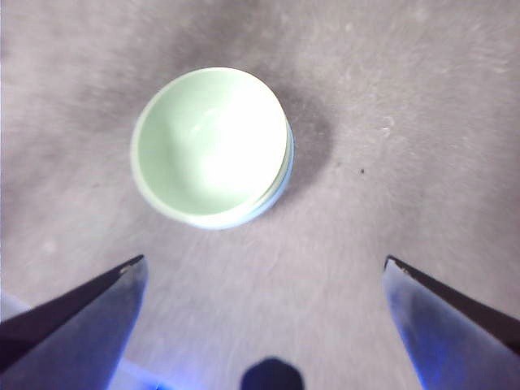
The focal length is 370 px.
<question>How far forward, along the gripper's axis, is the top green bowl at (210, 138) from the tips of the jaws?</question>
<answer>The top green bowl at (210, 138) is 0.264 m ahead.</answer>
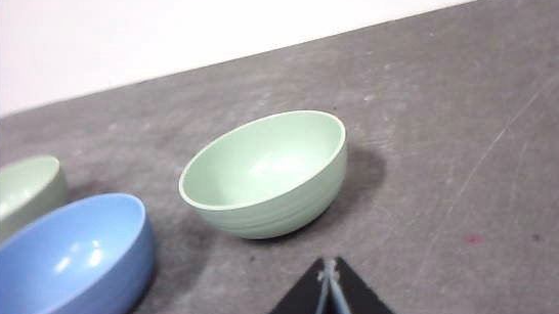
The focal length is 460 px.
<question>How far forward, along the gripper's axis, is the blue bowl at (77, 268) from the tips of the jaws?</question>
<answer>The blue bowl at (77, 268) is 0.212 m ahead.</answer>
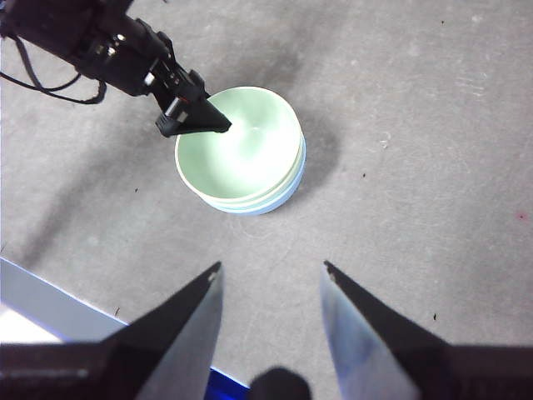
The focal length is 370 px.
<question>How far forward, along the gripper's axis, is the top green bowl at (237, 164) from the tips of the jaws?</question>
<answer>The top green bowl at (237, 164) is 0.325 m ahead.</answer>
